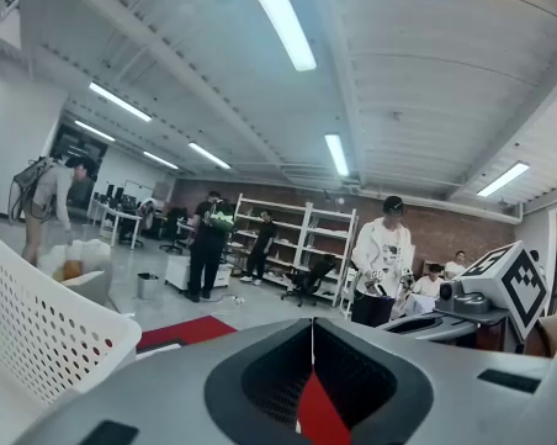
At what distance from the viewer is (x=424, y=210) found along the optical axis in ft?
11.416

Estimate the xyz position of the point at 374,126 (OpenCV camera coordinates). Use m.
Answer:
(1.347, -1.433, 2.321)

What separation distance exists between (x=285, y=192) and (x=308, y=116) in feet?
8.204

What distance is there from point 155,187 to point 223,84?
4434 millimetres

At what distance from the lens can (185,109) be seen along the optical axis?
3.171m

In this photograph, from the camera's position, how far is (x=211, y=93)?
2.524 metres

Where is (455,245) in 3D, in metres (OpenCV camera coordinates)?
(3.854, 0.511, 2.979)

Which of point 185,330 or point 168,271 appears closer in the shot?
point 185,330

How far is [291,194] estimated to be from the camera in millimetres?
4928

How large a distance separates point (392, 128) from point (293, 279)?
3.147m

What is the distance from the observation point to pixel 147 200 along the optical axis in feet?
14.848

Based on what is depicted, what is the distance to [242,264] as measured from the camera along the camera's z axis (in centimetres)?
473.1

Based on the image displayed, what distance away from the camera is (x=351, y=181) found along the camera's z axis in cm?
402.4

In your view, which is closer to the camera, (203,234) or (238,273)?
(203,234)

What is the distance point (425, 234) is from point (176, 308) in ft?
15.701

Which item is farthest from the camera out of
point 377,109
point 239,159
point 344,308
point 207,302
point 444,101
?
point 239,159

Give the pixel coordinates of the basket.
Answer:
(6,328)

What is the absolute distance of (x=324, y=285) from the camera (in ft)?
12.879
